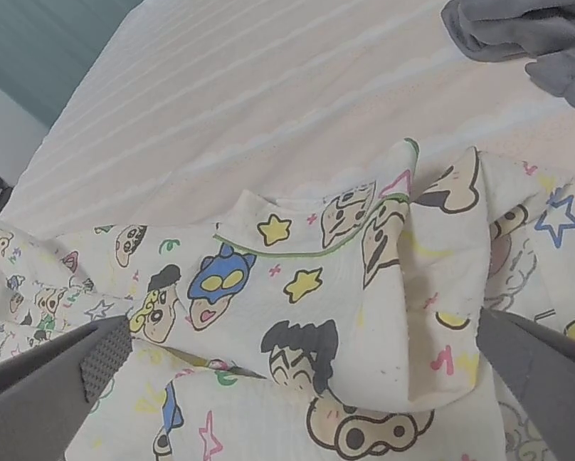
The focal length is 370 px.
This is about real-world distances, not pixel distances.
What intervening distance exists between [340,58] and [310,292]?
220mm

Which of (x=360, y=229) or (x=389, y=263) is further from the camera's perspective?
(x=360, y=229)

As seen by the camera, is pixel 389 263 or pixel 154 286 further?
pixel 154 286

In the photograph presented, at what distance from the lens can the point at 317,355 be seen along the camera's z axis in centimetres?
14.4

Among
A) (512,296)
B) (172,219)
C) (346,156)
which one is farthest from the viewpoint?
(172,219)

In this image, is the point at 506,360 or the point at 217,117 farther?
the point at 217,117

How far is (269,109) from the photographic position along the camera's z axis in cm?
32.3

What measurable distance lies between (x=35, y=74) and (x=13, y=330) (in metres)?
2.156

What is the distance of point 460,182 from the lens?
0.138 m

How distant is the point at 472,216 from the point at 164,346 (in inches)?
7.35

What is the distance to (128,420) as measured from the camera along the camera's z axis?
0.705 feet

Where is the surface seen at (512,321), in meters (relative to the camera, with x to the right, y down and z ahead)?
(0.054, 0.024, 0.083)

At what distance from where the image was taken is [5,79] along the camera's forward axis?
5.910ft

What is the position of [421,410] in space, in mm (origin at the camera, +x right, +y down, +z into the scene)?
(45, 64, 123)

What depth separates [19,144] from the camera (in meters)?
1.967

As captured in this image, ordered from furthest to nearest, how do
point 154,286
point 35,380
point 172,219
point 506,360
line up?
1. point 172,219
2. point 154,286
3. point 506,360
4. point 35,380

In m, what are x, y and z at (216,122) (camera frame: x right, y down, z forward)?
(-0.074, -0.109, 0.364)

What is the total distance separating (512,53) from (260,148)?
205 mm

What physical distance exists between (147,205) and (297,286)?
0.226m

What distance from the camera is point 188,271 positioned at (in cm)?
24.2

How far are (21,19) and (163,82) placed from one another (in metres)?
1.797

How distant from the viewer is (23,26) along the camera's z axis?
1.532 m

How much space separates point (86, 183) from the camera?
1.600ft
